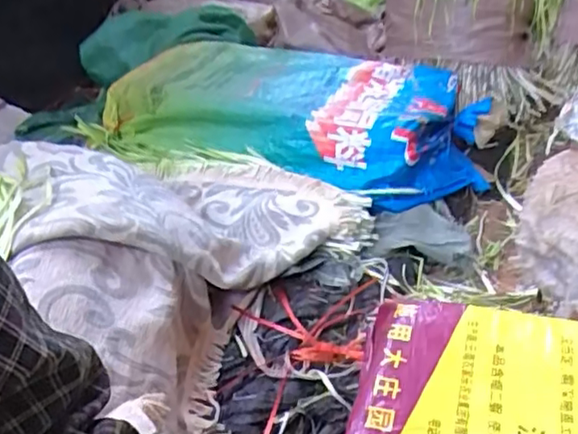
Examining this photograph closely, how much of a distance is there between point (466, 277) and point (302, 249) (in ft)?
0.847

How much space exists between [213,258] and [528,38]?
79.4 cm

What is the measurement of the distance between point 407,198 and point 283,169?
218 millimetres

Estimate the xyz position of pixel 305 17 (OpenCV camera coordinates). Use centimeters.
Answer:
(3.4, -41.9, 131.8)

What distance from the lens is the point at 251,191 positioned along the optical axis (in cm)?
103.9

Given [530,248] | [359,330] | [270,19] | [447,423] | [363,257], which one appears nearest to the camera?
[447,423]

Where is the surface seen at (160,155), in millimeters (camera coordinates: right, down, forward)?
(-248, -119, 1214)

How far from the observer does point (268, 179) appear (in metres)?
1.049

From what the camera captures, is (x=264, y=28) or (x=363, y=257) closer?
(x=363, y=257)

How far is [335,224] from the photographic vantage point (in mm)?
959

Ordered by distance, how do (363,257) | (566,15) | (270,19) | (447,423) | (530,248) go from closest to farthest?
(447,423)
(530,248)
(363,257)
(566,15)
(270,19)

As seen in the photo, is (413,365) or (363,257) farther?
(363,257)

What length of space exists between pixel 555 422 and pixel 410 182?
55.3 centimetres

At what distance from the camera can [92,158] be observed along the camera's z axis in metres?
0.927

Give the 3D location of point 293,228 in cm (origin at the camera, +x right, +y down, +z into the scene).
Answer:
(0.8, 1.9, 99.9)

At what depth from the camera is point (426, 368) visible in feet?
2.065

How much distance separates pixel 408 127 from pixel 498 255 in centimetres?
25.9

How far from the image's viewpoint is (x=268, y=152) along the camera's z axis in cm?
111.4

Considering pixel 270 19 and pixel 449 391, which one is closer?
pixel 449 391

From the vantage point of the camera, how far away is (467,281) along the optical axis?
965 millimetres

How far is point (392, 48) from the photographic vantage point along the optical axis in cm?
136.0

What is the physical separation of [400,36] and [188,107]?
0.475m

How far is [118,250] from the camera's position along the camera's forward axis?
77.4 cm
